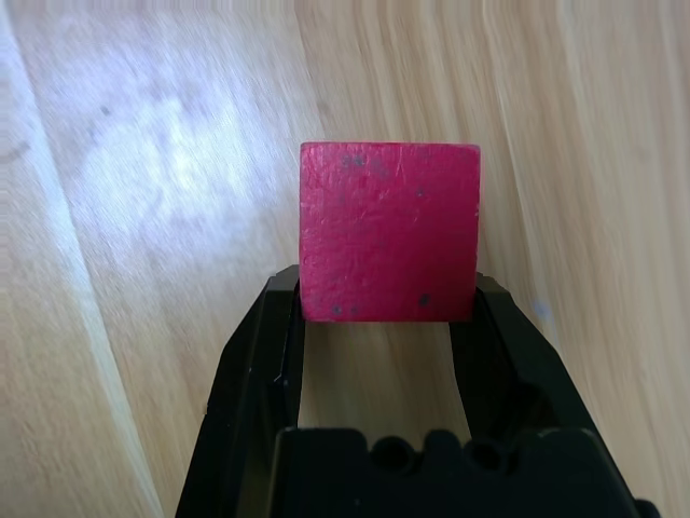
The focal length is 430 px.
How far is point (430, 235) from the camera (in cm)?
9.6
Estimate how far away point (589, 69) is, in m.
0.141
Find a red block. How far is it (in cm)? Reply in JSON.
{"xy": [389, 210], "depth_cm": 9.6}
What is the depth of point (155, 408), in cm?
13.4
